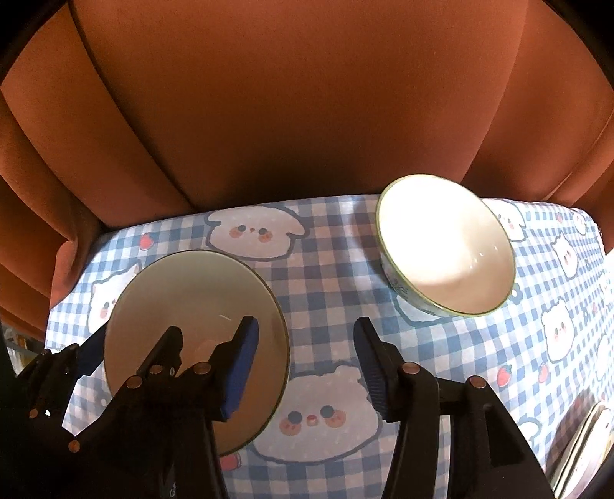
Q: Would you say the worktop near column 326, row 284 sits under 15 centimeters away from the camera?
A: No.
Q: How far apart, point to point, are the worktop near column 326, row 284 and the surface at column 494, row 158 (centimeters)?
A: 26.1 centimeters.
Q: What distance is the surface at column 376, row 427 from the camera at (centimeters)?
A: 14.4 centimeters.
Q: Say which is more distant from the camera: the surface at column 361, row 108 or the surface at column 494, row 158.
A: The surface at column 494, row 158.
